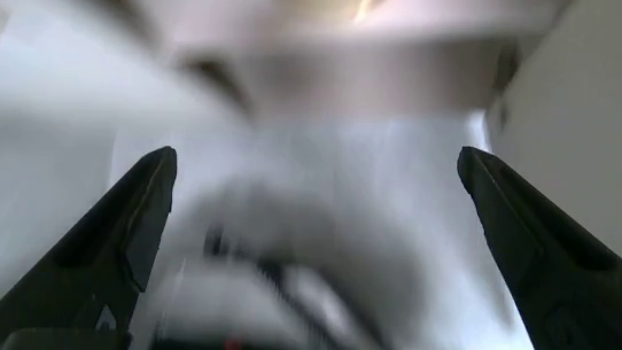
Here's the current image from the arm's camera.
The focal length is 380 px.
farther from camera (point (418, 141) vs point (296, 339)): point (418, 141)
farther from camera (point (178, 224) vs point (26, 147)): point (178, 224)
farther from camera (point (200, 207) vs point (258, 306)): point (200, 207)
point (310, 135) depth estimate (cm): 76.0
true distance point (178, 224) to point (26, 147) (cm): 33.0
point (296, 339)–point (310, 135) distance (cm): 38.7
